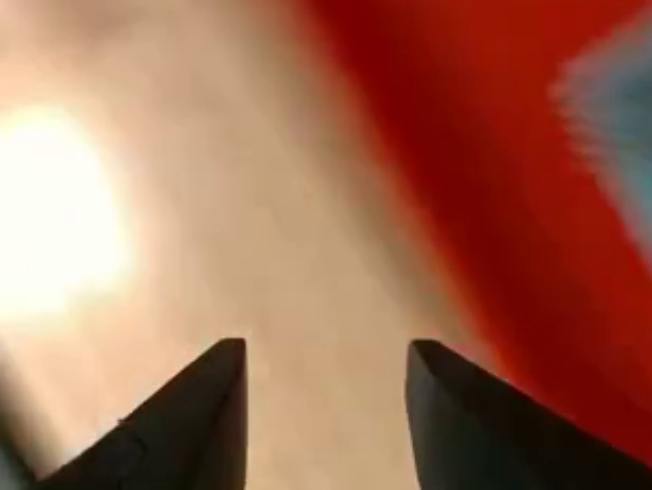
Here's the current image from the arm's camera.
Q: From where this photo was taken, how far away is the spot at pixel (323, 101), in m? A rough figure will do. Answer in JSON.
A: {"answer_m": 0.27}
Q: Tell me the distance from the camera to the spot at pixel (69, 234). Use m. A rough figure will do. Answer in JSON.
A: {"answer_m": 0.36}
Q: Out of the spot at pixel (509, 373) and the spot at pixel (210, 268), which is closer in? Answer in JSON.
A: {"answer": "spot at pixel (509, 373)"}
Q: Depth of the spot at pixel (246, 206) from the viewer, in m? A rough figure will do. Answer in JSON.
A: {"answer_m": 0.30}
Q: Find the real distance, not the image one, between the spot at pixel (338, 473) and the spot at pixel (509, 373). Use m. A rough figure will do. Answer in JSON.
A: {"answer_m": 0.12}
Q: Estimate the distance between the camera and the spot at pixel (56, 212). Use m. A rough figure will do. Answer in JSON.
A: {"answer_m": 0.36}
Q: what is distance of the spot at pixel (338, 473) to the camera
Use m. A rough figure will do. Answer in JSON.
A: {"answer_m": 0.33}
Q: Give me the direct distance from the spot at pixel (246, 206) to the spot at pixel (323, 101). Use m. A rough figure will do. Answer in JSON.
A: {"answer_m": 0.06}
